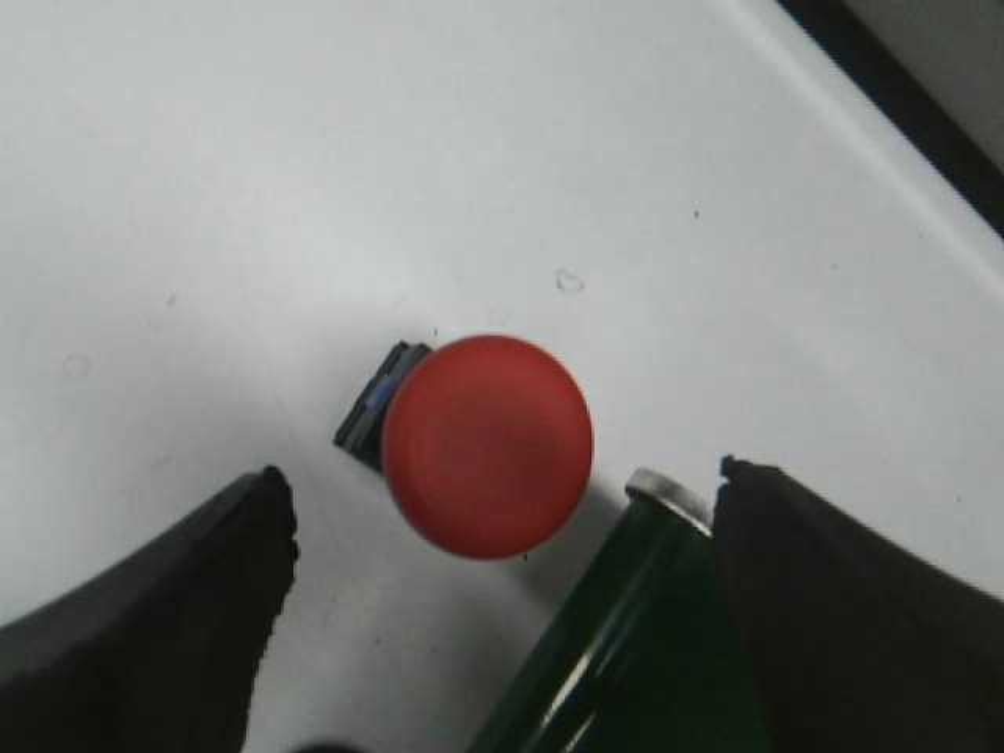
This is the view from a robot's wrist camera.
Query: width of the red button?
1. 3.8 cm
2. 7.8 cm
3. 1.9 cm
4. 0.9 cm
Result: 1. 3.8 cm
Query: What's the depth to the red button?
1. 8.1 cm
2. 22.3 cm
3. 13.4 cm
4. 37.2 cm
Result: 3. 13.4 cm
